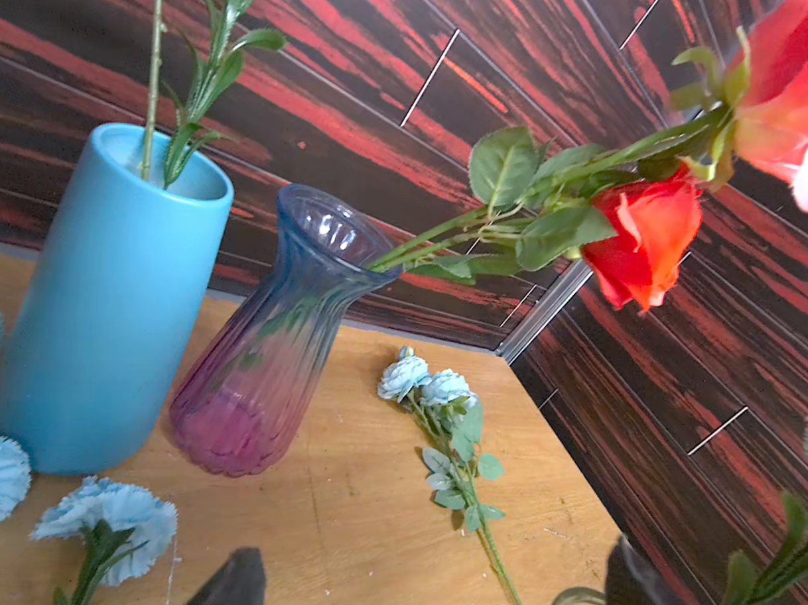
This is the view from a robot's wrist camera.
Query: To close the gap between the red rose at (654, 211) and the blue vase at (105, 321) by moving only the blue vase at (105, 321), which way should the arm slide it in the image, left or right?
Result: Right
Query: Which horizontal direction in the image must a gripper holding the blue vase at (105, 321) go to deliver it to the red rose at (654, 211), right or left?
Result: Right
Query: For an observer way out past the purple vase at (238, 407) and the red rose at (654, 211), facing the camera, which would be the background object, the purple vase at (238, 407) or the red rose at (654, 211)?
Result: The red rose
Query: Measuring the purple vase at (238, 407)'s sideways offset from the gripper along the camera's right-to-left axis, is it negative or positive?
Result: Positive
Query: With pixel columns counted from the left edge, is the centre column minus the purple vase at (238, 407)'s column negative or positive?
Result: Positive
